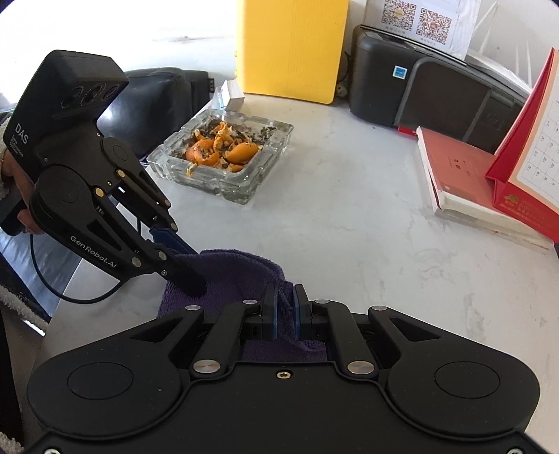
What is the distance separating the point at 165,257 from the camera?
0.170 metres

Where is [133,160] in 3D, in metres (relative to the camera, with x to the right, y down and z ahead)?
(-0.130, -0.060, 0.195)

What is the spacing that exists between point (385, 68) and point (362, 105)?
8.3 cm

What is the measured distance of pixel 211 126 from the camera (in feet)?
1.111

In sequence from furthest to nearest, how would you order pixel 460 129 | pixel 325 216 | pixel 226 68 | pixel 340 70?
1. pixel 226 68
2. pixel 340 70
3. pixel 460 129
4. pixel 325 216

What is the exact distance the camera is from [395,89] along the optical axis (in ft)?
1.140

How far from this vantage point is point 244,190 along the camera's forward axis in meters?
0.259

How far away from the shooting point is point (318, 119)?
1.371 feet

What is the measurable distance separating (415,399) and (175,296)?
201mm

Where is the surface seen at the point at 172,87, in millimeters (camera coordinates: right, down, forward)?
(-272, -348, 529)

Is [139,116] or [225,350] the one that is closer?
[225,350]

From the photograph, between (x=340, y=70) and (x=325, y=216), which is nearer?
(x=325, y=216)

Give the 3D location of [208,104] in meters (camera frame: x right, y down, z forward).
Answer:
(-0.138, -0.230, 0.426)

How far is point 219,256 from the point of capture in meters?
0.178

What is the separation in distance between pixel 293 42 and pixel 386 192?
11.99 inches

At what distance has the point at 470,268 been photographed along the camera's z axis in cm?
24.4

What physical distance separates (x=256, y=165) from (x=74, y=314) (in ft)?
0.806

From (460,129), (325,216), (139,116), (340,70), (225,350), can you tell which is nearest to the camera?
(225,350)

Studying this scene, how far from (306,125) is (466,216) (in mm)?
277

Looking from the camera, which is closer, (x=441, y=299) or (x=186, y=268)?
(x=186, y=268)

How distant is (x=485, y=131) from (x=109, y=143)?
53.6 cm

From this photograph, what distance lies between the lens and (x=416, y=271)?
24.0 cm

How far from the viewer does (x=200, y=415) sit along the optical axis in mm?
40
